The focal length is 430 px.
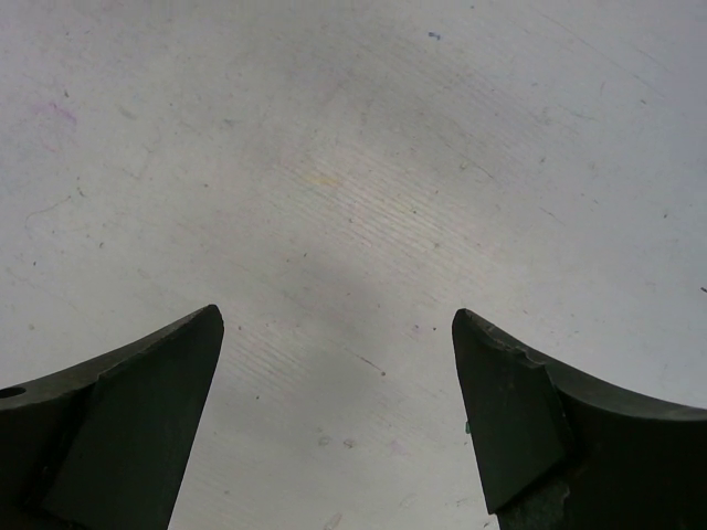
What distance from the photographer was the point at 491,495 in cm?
10.9

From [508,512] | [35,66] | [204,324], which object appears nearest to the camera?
[508,512]

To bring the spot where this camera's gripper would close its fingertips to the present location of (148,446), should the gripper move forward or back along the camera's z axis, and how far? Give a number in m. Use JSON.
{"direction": "back", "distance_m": 0.051}

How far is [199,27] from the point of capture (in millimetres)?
249

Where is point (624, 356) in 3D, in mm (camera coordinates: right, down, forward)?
(166, 52, 262)

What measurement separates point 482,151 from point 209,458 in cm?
24.8

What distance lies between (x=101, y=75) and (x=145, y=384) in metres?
0.231

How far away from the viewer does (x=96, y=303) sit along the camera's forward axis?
25.7 cm

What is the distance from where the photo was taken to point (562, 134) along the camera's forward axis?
0.834ft

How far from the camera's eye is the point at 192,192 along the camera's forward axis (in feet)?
0.834

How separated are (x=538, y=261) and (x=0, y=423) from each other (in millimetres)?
257

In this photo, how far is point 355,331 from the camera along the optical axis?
26.0 centimetres

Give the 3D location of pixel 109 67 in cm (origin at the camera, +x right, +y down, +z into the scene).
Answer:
(-14.2, -11.9, 24.9)

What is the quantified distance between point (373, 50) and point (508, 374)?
217mm

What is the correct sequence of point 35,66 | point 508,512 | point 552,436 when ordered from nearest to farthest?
point 552,436
point 508,512
point 35,66

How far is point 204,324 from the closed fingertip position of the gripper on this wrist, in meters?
0.043

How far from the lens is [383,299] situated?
259mm

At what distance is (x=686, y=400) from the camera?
0.866ft

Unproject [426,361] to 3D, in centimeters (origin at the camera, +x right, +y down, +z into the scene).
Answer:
(4.4, 5.4, 26.1)

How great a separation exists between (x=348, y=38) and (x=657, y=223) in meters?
0.215

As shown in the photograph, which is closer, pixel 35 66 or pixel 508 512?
pixel 508 512

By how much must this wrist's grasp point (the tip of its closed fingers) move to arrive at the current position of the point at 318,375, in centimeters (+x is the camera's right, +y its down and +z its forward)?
(-1.5, 4.6, 11.2)

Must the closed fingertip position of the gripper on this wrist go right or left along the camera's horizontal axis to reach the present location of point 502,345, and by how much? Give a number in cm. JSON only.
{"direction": "right", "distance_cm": 4.3}

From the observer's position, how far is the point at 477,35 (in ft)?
0.822

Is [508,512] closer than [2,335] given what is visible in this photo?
Yes

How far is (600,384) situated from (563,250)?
0.638 ft

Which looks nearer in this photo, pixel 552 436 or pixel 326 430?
pixel 552 436
